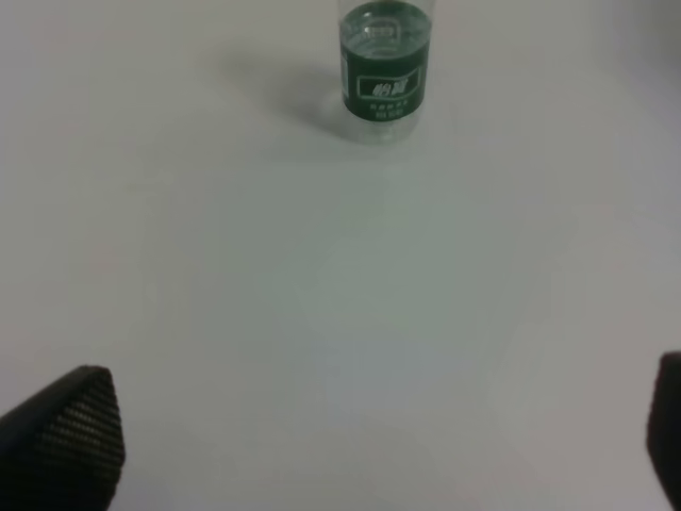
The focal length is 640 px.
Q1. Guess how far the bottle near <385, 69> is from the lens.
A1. 411 mm

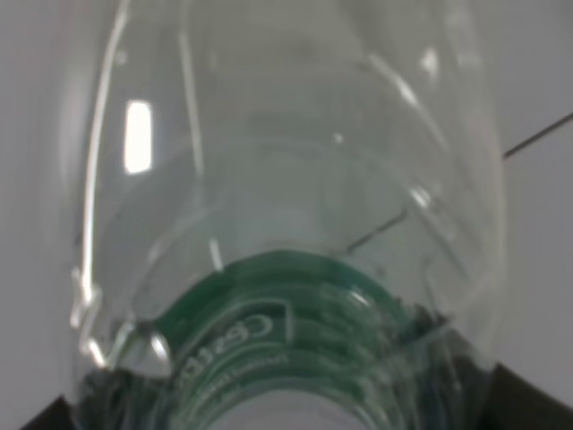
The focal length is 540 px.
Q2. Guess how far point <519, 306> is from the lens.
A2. 408 mm

